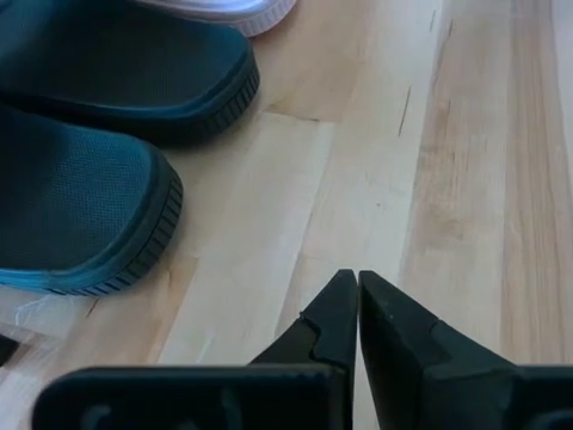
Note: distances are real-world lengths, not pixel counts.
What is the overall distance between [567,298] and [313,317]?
0.481 feet

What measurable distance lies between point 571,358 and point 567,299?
0.03m

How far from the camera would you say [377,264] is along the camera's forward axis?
0.18m

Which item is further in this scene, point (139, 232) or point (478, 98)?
point (478, 98)

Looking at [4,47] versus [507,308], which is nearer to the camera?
[507,308]

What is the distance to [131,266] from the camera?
0.564 ft

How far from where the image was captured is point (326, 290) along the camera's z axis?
8.9 centimetres

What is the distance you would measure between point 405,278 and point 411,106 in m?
0.11

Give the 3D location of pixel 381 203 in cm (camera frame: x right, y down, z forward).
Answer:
(4.8, -0.6, 19.2)

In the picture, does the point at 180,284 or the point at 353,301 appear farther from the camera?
the point at 180,284

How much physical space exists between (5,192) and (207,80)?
0.11 m

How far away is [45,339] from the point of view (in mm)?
176

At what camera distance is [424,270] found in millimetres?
173

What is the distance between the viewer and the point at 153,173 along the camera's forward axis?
18.2 cm

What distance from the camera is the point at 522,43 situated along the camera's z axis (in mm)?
238

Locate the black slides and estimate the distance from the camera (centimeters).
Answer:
[43,190], 18.8 centimeters

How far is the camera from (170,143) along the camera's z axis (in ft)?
0.72

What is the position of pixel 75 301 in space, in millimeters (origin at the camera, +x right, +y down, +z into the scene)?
(-95, 40, 184)
